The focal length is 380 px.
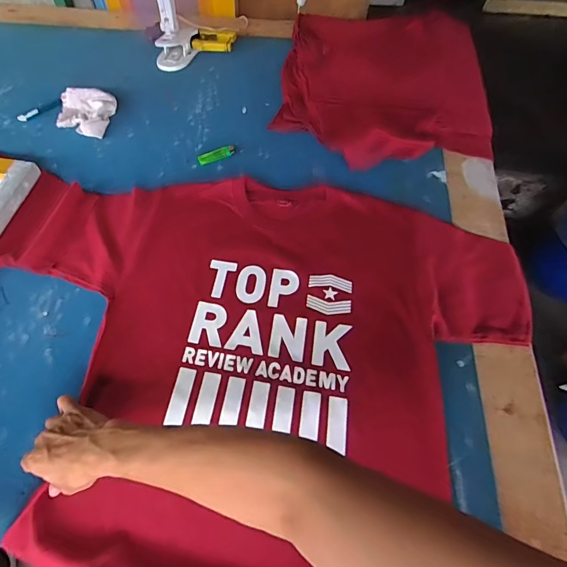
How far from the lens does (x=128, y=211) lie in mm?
657

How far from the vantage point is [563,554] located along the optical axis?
1.603 ft

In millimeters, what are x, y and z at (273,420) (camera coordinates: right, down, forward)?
(-17, 178, 524)

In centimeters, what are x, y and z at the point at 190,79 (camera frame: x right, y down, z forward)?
(-22.8, -49.8, 84.9)

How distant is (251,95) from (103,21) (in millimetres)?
592

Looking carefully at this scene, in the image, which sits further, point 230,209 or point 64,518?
point 230,209

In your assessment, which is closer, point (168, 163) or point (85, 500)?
point (85, 500)

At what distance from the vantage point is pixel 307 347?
0.573 meters

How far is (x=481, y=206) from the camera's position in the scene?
2.272 feet

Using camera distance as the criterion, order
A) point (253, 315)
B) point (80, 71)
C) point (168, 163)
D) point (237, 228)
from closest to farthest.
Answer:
point (253, 315), point (237, 228), point (168, 163), point (80, 71)

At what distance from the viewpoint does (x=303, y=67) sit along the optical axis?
81.4 cm

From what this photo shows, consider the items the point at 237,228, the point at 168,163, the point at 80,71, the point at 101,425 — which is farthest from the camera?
the point at 80,71

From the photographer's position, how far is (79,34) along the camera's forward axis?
908mm

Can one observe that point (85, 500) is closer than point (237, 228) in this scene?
Yes

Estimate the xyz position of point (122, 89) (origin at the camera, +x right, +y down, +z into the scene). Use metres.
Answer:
(-0.389, -0.471, 0.828)

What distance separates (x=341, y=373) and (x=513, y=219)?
5.027 feet

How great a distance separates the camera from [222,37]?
0.882m

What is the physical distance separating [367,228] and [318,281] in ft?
0.431

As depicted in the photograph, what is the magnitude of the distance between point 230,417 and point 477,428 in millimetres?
319

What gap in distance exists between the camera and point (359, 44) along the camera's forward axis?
86.3 centimetres

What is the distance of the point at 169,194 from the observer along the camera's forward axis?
67.8cm

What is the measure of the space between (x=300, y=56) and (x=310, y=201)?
0.433 m

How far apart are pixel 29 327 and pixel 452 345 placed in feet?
2.098
